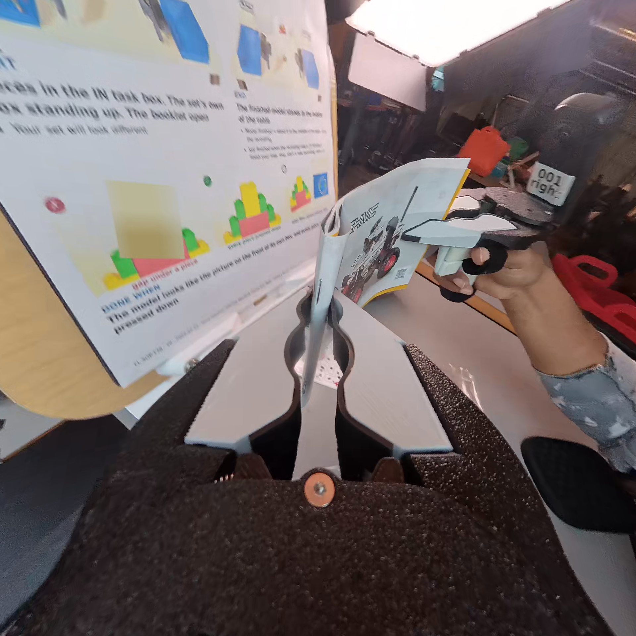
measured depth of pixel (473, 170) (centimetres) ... 238
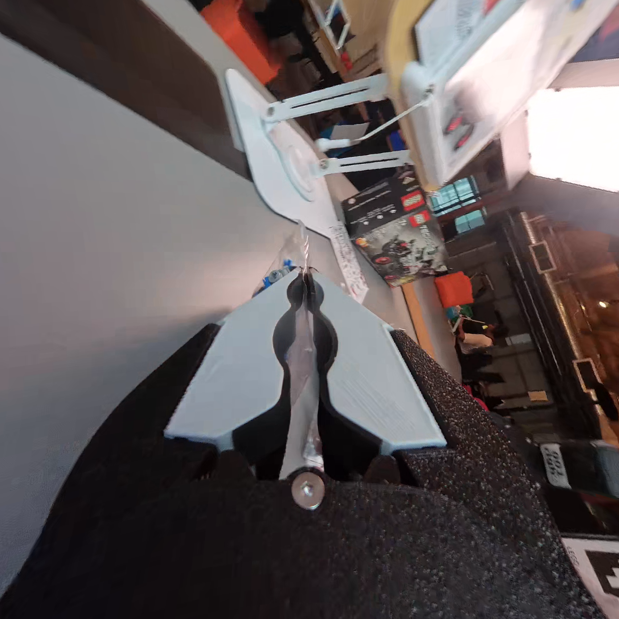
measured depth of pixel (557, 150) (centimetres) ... 62
